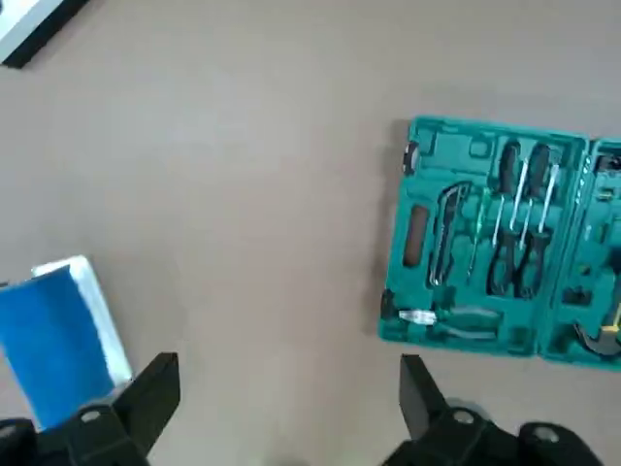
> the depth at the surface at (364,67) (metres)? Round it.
0.56 m
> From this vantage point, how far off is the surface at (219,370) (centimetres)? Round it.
67 cm
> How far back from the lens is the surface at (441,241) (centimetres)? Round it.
58 cm
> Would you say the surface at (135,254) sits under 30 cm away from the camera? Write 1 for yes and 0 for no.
0
